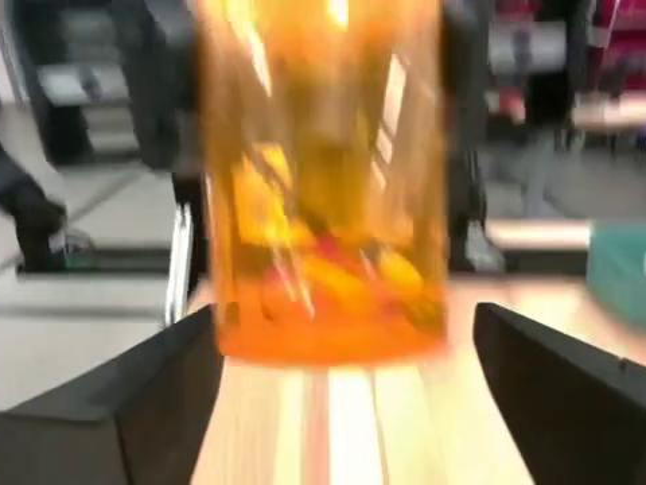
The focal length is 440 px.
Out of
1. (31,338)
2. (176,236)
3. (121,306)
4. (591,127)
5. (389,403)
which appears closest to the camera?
(389,403)

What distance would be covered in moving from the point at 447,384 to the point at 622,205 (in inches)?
123.63

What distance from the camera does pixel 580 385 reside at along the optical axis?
71 millimetres

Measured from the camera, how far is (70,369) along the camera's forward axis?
1626mm

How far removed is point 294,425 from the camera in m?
0.397

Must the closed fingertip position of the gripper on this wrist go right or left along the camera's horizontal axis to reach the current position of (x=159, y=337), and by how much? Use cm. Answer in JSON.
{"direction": "left", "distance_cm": 3.8}

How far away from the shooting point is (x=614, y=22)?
3567 mm

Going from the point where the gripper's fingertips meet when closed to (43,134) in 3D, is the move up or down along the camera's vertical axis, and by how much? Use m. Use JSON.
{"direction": "up", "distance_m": 0.055}

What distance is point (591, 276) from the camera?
57.6 cm

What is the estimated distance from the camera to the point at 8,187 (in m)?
0.574

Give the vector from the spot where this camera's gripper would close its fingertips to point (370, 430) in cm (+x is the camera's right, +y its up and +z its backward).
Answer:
(3.6, -15.0, -28.2)

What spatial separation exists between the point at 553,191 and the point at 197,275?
317.0cm

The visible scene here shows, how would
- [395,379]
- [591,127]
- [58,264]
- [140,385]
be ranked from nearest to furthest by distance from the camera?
[140,385]
[395,379]
[58,264]
[591,127]

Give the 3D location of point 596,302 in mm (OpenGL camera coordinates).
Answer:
(357, -78, -577)

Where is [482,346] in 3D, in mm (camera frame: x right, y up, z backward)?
(37, -25, -104)

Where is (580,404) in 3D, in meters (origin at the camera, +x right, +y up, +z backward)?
(0.042, -0.026, -0.072)

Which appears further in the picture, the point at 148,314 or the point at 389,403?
the point at 148,314

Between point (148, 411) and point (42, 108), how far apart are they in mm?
119

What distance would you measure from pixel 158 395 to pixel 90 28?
12.6 centimetres

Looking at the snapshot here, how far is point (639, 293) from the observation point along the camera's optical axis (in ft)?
1.656

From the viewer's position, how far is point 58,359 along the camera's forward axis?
1.677 m

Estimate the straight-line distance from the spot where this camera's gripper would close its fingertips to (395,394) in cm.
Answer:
35.5

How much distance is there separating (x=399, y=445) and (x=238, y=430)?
143mm

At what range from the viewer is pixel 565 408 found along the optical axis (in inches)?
2.96

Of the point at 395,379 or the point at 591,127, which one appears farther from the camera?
the point at 591,127

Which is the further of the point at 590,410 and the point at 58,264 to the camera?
the point at 58,264

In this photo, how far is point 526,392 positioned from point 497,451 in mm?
341
